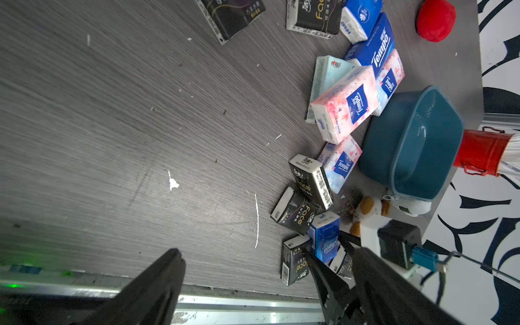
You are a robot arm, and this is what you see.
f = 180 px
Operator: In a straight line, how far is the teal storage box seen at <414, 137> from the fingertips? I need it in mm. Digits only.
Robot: 448
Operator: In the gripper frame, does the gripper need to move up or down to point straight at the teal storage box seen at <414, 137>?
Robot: down
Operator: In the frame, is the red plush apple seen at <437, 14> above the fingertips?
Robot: yes
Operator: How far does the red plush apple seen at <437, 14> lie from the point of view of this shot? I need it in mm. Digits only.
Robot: 286
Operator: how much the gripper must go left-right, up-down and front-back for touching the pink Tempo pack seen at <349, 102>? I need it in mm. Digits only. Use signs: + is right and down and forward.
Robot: 90, -50, 134
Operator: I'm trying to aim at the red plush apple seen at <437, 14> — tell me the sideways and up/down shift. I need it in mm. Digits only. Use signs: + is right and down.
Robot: 275, -148
